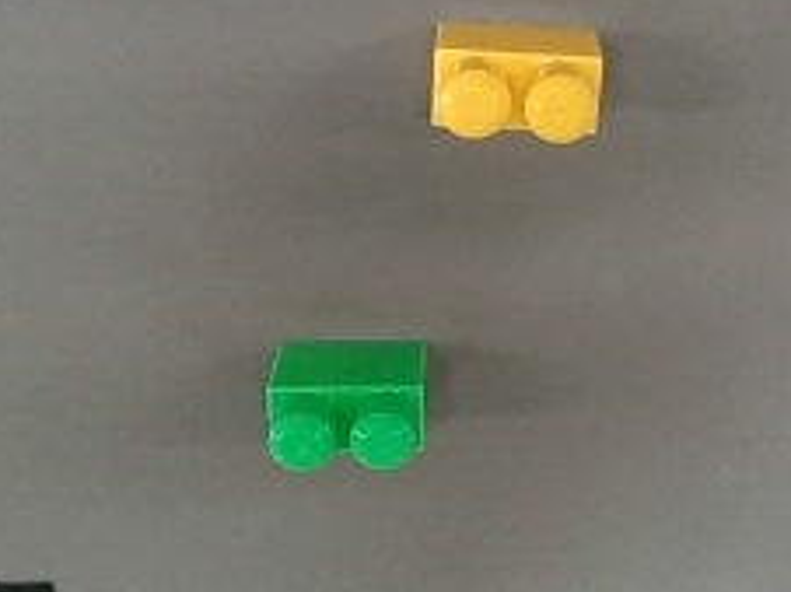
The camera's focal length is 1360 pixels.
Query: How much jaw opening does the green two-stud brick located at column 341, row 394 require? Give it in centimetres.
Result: Around 6.3 cm across.
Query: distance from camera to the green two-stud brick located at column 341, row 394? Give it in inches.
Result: Roughly 21.5 in.
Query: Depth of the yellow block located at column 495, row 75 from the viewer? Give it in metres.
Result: Somewhere near 0.492 m.
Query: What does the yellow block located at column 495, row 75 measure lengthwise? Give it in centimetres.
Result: I make the yellow block located at column 495, row 75 about 6.0 cm.
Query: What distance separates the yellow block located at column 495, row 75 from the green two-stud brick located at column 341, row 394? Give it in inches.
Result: Around 6.0 in, point to point.
